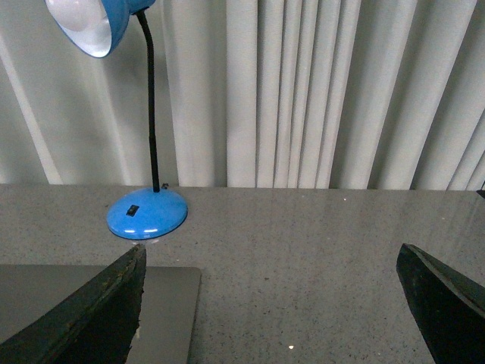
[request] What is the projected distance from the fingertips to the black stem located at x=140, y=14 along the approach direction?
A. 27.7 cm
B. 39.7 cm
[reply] B
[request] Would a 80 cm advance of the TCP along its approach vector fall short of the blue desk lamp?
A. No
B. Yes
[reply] A
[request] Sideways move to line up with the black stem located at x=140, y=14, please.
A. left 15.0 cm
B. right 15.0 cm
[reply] A
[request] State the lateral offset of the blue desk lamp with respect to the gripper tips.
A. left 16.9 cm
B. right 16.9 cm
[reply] A
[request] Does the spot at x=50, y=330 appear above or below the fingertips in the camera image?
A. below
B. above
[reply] A
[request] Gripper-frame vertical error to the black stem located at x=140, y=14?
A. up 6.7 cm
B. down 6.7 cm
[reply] A
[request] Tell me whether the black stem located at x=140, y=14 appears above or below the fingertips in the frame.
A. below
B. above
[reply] B
